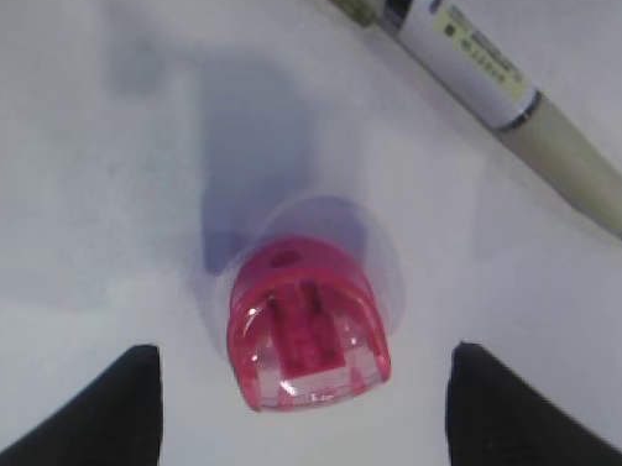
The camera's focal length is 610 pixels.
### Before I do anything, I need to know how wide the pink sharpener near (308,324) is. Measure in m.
It's about 0.036m across.

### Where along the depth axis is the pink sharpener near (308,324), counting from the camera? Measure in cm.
13.7cm from the camera.

